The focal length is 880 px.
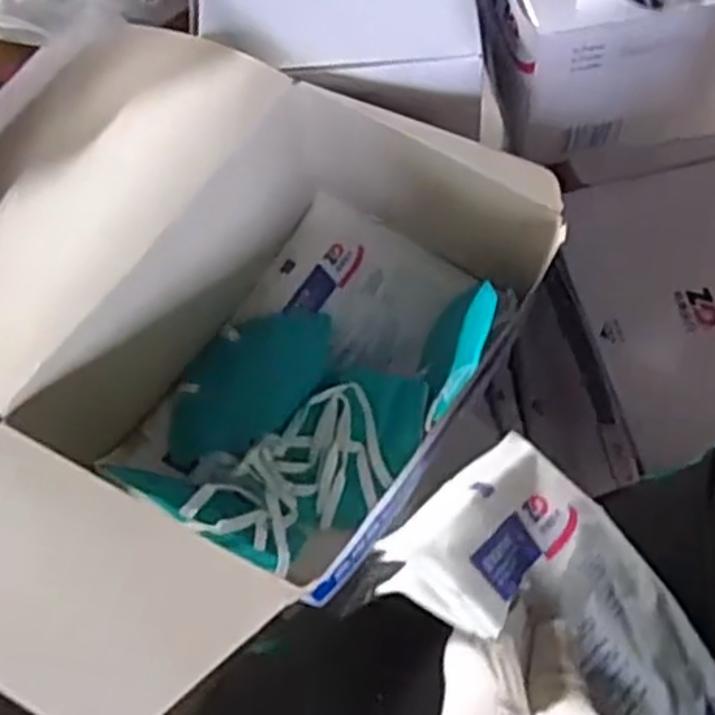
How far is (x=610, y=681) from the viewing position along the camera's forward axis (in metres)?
0.387

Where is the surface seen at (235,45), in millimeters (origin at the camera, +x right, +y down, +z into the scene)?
(-80, -211, 592)

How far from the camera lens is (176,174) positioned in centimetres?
55.3

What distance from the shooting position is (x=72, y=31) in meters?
0.634

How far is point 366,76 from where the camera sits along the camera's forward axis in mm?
588

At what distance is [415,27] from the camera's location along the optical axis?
59.6 centimetres

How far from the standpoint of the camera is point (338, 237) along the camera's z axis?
701mm

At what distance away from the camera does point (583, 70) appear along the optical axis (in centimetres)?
61.8

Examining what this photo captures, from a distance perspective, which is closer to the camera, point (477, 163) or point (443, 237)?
point (477, 163)

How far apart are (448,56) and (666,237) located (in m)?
0.264

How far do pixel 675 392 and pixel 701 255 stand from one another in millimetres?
125

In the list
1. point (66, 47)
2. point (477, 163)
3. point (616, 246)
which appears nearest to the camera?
point (477, 163)

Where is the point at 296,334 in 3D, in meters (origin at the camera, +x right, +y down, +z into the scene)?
(-0.040, -0.019, 0.648)

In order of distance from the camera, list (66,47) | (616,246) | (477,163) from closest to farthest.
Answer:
1. (477,163)
2. (66,47)
3. (616,246)

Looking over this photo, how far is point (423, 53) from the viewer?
58.3 centimetres

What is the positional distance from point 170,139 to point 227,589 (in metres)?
0.275

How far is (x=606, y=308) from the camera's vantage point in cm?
69.1

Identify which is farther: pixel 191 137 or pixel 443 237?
pixel 443 237

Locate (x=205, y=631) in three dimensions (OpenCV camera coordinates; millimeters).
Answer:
(-70, 130, 461)

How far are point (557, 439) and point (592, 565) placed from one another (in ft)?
1.372

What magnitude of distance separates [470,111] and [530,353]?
290 millimetres

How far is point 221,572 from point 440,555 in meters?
0.155
